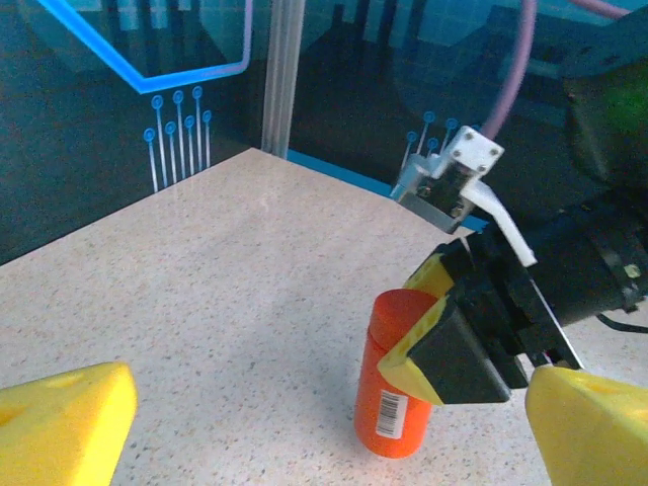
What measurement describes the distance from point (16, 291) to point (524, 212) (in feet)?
2.23

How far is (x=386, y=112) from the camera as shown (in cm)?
66.3

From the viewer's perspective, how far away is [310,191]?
63.8cm

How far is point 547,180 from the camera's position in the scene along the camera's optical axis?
0.59m

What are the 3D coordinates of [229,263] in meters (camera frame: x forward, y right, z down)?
(0.464, -0.111, 0.025)

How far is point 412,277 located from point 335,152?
1.661 ft

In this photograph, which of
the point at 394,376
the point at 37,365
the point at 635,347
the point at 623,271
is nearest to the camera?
the point at 623,271

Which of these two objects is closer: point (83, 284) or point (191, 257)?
point (83, 284)

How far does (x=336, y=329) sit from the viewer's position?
1.332ft

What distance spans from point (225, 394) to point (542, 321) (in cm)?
25.3

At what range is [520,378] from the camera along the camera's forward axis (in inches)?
7.85

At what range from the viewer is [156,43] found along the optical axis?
474mm

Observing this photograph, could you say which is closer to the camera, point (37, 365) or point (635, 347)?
point (37, 365)

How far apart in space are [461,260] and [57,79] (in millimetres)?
418

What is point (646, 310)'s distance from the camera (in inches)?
20.25

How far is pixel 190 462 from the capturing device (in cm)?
28.2

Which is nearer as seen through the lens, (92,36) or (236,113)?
(92,36)

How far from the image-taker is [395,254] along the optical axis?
1.740ft

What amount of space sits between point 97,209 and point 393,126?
1.525 ft

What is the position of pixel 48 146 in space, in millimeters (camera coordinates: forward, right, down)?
(404, -286, -100)

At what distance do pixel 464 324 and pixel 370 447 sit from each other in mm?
135

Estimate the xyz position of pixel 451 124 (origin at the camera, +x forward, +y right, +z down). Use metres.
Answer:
(0.622, 0.201, -0.187)

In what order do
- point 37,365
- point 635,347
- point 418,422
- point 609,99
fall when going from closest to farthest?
1. point 609,99
2. point 418,422
3. point 37,365
4. point 635,347
